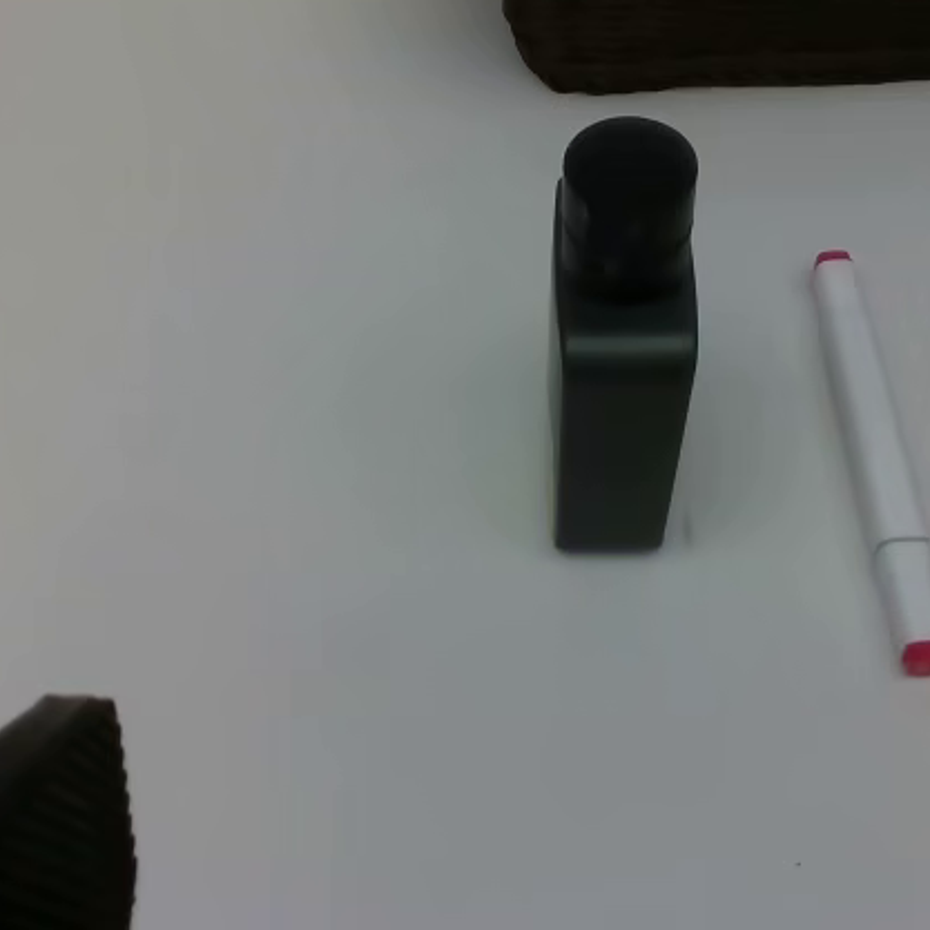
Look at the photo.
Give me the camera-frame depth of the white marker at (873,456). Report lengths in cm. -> About 42.2 cm.
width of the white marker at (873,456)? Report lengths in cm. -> About 1.7 cm.
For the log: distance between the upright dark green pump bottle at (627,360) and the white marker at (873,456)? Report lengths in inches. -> About 4.9 in.
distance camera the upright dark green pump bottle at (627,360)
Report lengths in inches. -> About 13.1 in.
